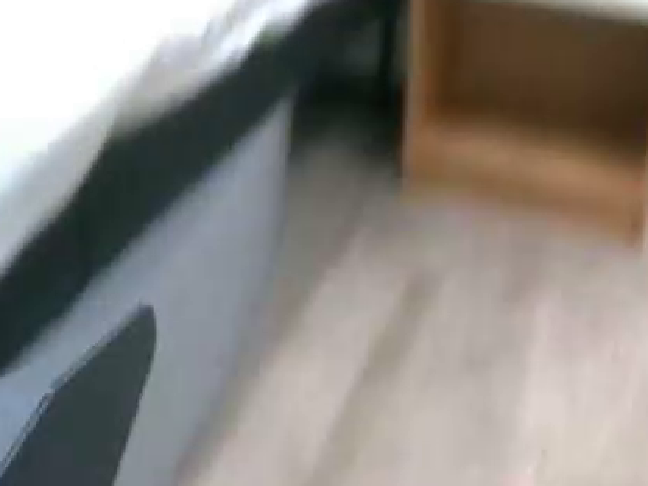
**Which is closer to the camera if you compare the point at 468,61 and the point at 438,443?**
The point at 438,443.

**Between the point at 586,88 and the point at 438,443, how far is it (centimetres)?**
76.3 centimetres.

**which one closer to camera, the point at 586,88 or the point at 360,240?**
The point at 360,240.

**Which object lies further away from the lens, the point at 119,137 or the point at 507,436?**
The point at 507,436.

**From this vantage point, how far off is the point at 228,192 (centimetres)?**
82.9 centimetres.

